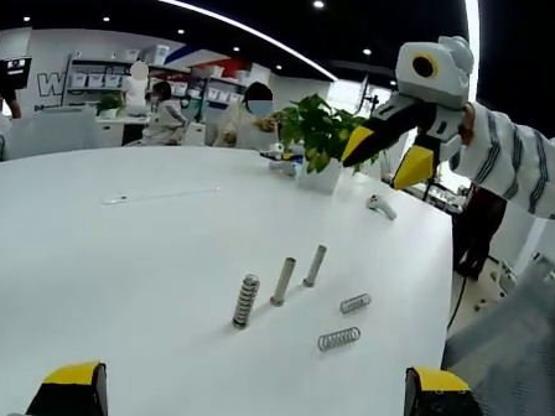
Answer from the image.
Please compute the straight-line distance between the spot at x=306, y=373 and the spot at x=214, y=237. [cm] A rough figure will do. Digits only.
26

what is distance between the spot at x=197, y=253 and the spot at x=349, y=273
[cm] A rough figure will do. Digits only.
24

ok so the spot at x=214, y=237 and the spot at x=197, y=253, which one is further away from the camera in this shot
spot at x=214, y=237

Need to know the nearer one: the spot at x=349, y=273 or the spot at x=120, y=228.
spot at x=120, y=228

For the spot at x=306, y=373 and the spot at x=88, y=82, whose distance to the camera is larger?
spot at x=88, y=82

